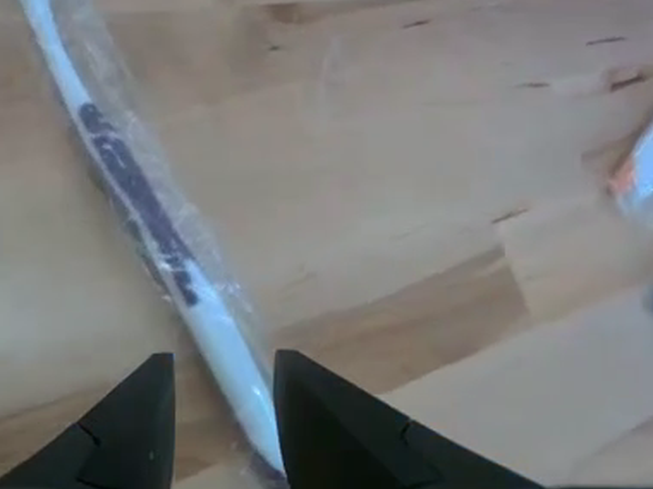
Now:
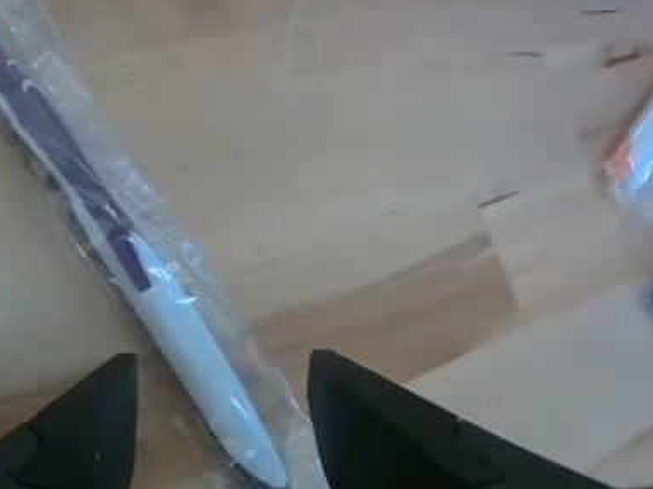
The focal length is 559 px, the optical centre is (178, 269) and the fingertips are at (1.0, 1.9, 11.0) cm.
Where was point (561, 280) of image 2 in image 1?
[568, 286]
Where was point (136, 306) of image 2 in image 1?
[185, 318]
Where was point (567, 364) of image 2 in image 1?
[574, 360]
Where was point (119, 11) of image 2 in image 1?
[184, 73]
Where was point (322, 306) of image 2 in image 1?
[349, 312]
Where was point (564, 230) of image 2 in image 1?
[571, 242]
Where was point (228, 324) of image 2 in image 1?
[258, 332]
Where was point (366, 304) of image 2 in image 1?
[387, 310]
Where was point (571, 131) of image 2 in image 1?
[576, 152]
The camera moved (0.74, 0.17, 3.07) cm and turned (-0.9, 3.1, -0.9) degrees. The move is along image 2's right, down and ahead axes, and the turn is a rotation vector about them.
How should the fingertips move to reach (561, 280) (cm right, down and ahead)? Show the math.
Same point in image 1: (568, 286)
Lens distortion: small
With the camera's turn undone = (568, 286) rotated by (0.9, -3.1, 0.9) degrees = (524, 282)
Parallax in x = 524 - 561 = -37 px
Pixels from centre = 524 - 178 = 346 px
Depth = (focal length × move right - pixels from centre × move ahead) / parallax = (559 × 0.74 - 346 × 3.07) / (-37) = (413.66 - 1062.22) / (-37) = -648.56 / (-37) = 17.5 cm
Right of the camera = (x - centre x) × depth / focal length = (561 - 178) × 17.5 / 559 = 12.0 cm
Down from the camera = (y - centre y) × depth / focal length = (280 - 269) × 17.5 / 559 = 0.3 cm
From the fingertips = (right, down, depth) - fingertips = (12.0, 0.3, 17.5) - (1.0, 1.9, 11.0) = (11.0, -1.6, 6.5) cm
Would closing now pinch that exact spot? no
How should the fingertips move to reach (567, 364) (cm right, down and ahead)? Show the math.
Same point in image 1: (574, 360)
Lens distortion: small
With the camera's turn undone = (574, 360) rotated by (0.9, -3.1, 0.9) degrees = (528, 354)
Parallax in x = 528 - 567 = -39 px
Pixels from centre = 528 - 178 = 350 px
Depth = (focal length × move right - pixels from centre × move ahead) / parallax = (559 × 0.74 - 350 × 3.07) / (-39) = (413.66 - 1074.5) / (-39) = -660.84 / (-39) = 16.9 cm
Right of the camera ≈ 12.0 cm
Down from the camera ≈ 2.9 cm
From the fingertips = (right, down, depth) - fingertips = (12.0, 2.9, 16.9) - (1.0, 1.9, 11.0) = (11.0, 1.0, 5.9) cm
Would closing now pinch that exact spot? no
